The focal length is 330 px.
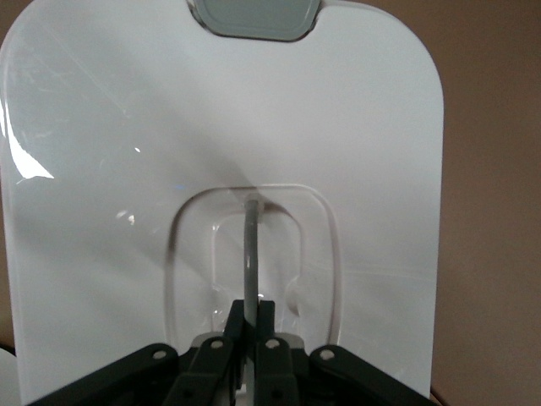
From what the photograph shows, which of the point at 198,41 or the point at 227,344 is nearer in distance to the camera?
the point at 227,344

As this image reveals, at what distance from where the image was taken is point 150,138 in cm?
16.2

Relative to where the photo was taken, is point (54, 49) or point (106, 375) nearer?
point (106, 375)

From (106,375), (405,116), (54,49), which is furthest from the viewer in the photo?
(405,116)

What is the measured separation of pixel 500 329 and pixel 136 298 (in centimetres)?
55.8

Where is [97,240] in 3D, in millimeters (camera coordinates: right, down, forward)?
(-88, 17, 163)

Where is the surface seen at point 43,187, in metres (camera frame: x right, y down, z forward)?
(-0.109, -0.009, 0.154)

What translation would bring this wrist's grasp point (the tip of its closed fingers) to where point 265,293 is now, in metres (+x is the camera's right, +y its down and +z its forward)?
(0.006, -0.014, 0.020)

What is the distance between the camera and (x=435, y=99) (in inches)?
7.35

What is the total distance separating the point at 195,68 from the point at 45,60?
0.067 metres

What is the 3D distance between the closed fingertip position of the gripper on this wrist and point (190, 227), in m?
0.062

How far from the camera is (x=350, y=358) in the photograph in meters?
0.108

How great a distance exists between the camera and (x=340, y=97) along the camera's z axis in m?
0.177

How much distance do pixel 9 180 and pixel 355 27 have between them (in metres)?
0.187

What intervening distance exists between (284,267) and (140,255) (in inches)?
3.03

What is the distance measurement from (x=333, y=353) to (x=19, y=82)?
0.175 m

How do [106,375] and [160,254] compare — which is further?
[160,254]

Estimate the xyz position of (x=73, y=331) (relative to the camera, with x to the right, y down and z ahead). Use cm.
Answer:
(-10.2, 6.3, 16.5)

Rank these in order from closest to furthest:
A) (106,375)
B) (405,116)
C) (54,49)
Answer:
(106,375), (54,49), (405,116)

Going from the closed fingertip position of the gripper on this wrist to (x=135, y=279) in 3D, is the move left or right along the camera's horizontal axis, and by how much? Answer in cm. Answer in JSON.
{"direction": "left", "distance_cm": 6.1}

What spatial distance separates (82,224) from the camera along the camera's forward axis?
0.526ft

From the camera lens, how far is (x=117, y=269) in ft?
0.547

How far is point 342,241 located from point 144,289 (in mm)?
110

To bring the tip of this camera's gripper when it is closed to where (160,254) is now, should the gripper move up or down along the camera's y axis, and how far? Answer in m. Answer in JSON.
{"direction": "up", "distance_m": 0.037}

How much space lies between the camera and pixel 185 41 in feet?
0.519

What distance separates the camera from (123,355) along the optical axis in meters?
0.173

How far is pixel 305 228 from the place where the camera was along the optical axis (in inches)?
7.22
